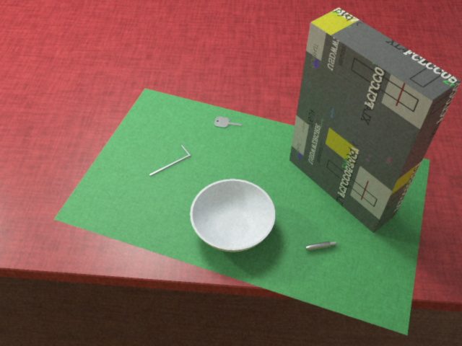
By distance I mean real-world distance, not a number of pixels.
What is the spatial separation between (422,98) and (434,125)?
0.072 m

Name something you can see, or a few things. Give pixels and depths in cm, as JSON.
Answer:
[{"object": "hex key", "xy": [173, 163], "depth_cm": 85.2}, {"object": "box", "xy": [365, 115], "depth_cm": 64.3}]

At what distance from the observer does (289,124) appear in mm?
918

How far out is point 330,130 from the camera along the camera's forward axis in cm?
71.9

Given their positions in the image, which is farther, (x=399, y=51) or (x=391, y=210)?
(x=391, y=210)

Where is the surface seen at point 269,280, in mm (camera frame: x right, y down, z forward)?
(57, 161, 715)

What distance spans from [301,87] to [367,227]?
0.248 m

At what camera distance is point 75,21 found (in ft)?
3.683

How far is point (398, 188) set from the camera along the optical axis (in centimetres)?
69.2

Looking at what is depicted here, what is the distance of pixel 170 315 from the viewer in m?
1.493

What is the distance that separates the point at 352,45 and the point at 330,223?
298 mm

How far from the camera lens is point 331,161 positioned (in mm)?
758

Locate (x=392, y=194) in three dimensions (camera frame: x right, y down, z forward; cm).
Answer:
(23.2, 3.2, 69.1)

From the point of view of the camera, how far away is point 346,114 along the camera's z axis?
2.207ft

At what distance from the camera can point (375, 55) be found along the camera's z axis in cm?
59.2

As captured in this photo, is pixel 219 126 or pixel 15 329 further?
pixel 15 329

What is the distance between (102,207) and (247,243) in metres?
0.251

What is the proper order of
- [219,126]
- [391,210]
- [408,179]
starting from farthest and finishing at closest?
[219,126]
[391,210]
[408,179]
